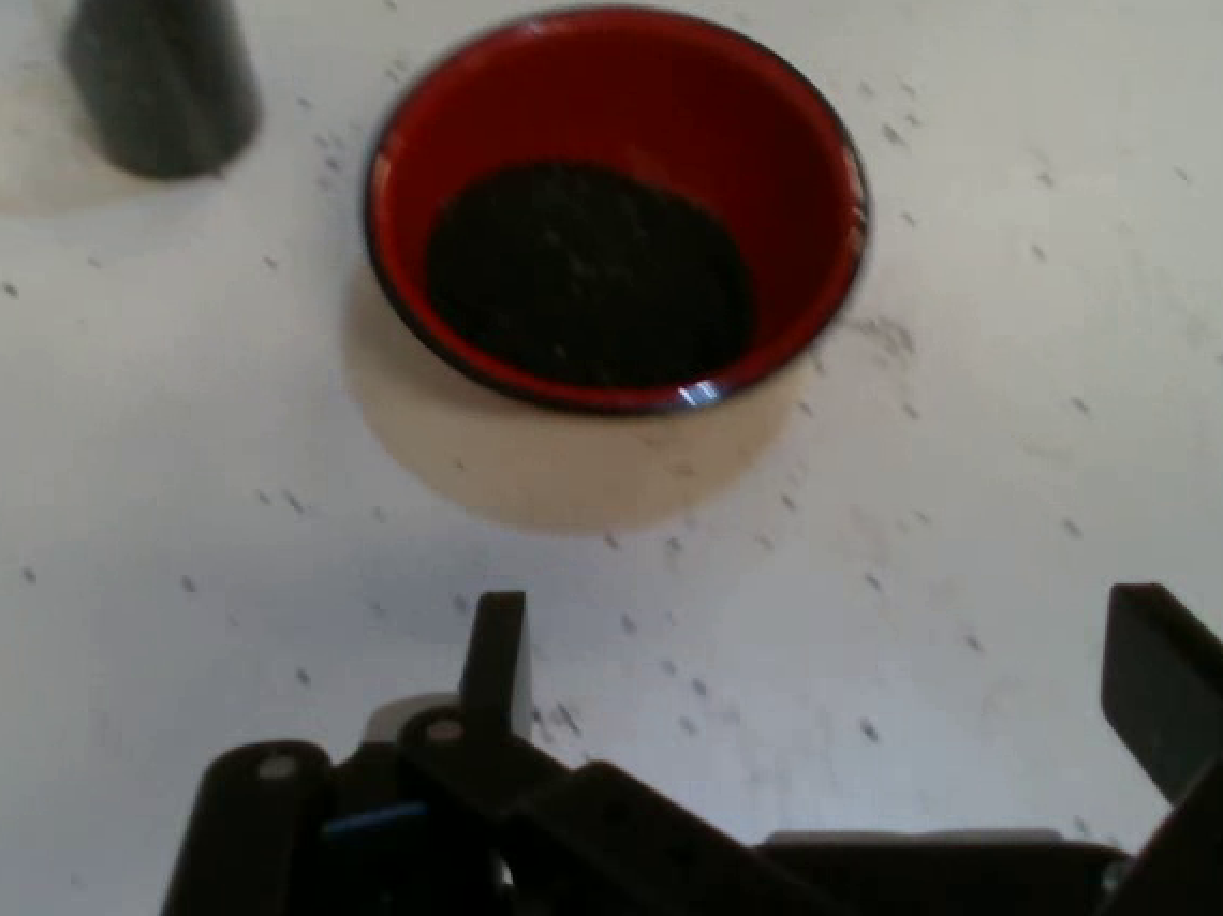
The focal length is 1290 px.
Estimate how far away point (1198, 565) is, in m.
0.399
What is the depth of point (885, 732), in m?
0.374
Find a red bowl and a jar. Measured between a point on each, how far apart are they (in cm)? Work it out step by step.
Red bowl: pixel (616, 207), depth: about 44.2 cm
Jar: pixel (144, 37), depth: about 41.8 cm
Difference across the image: about 16.0 cm
Depth difference = 44.2 - 41.8 = 2.4 cm
Distance = sqrt(difference across the image^2 + depth difference^2) = sqrt(16.0^2 + 2.4^2) = 16.2 cm
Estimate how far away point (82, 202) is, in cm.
46.9
